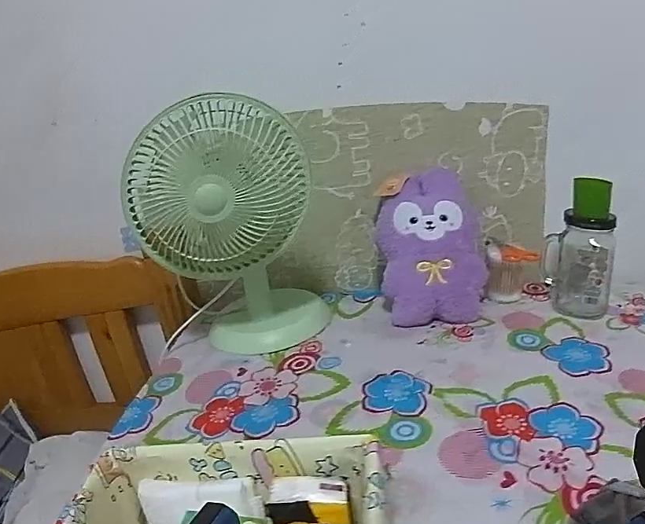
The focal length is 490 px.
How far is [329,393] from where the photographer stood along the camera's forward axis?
0.498 m

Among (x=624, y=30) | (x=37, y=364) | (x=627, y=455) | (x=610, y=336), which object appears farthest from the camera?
(x=37, y=364)

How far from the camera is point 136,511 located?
298 mm

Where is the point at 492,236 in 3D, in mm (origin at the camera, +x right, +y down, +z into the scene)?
(254, -44, 708)

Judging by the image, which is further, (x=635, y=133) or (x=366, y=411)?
(x=635, y=133)

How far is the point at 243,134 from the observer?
0.498m

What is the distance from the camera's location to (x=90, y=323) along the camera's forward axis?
2.667ft

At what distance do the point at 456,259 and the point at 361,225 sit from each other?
18.0 centimetres

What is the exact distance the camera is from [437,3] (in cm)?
61.5

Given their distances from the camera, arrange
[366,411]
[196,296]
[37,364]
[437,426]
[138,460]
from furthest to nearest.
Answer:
1. [37,364]
2. [196,296]
3. [366,411]
4. [437,426]
5. [138,460]

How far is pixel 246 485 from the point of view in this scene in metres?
0.280

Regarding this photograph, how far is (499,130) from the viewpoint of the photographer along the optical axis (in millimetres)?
662

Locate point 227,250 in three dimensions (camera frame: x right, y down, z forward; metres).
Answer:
(-0.106, -0.016, 0.535)

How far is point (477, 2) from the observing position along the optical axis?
23.81 inches

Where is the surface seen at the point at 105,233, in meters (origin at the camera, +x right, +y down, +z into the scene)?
(-0.377, -0.065, 0.781)

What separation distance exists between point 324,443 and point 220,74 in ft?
1.930

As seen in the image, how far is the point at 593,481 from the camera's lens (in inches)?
12.29

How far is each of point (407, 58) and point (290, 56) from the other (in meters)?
0.165

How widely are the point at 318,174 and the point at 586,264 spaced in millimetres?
398

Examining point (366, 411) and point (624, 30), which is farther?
point (624, 30)

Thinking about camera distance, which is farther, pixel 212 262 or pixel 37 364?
pixel 37 364

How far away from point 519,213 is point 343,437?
0.537 metres

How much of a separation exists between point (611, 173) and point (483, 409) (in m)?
0.466
